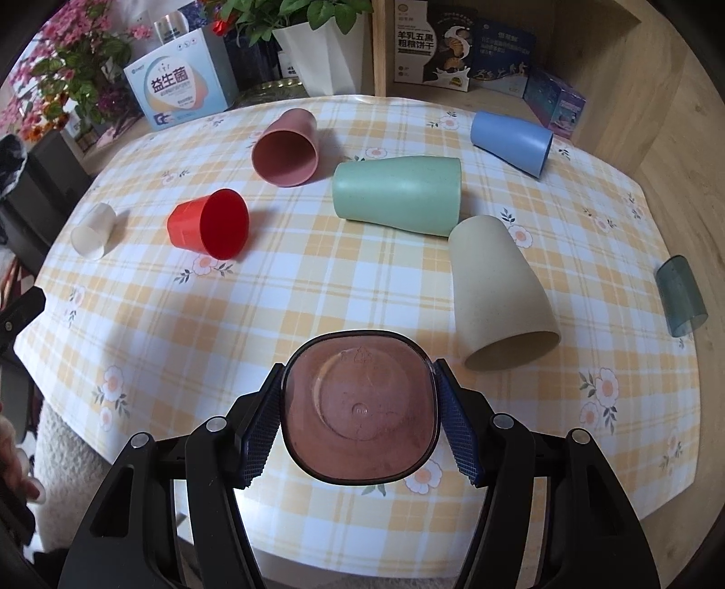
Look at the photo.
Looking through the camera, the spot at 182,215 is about 20.9 centimetres away.
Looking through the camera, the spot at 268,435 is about 8.5 centimetres away.
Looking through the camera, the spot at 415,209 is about 21.0 centimetres away.
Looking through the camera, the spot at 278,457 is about 17.0 centimetres away.
